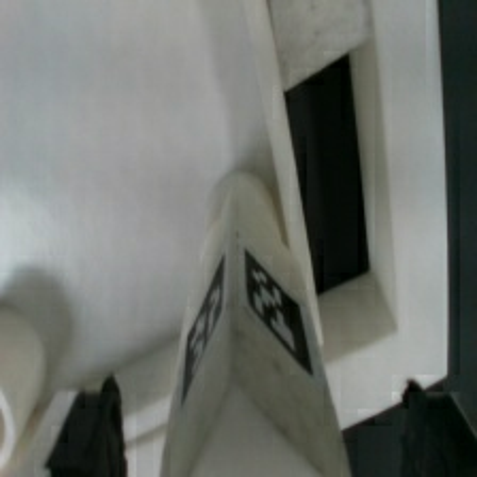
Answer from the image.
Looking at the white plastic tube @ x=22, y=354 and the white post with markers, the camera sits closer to the white post with markers.
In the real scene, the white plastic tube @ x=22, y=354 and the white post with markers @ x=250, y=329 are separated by 4.9 inches, point to point.
